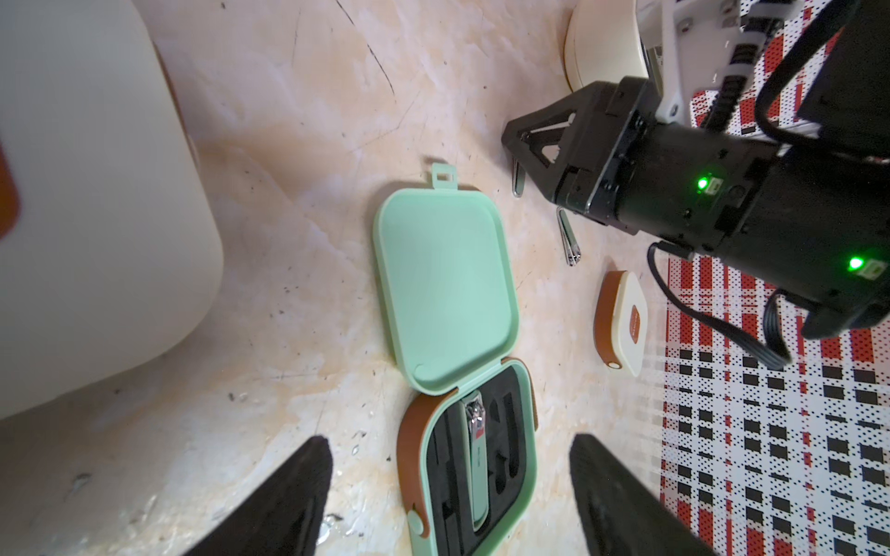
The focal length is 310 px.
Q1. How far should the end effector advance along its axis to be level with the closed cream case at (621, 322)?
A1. About 0.232 meters.

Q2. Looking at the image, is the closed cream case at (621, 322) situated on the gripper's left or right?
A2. Right.

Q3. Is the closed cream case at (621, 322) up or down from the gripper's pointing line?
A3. Down.

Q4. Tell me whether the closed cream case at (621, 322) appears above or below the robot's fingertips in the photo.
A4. Above.

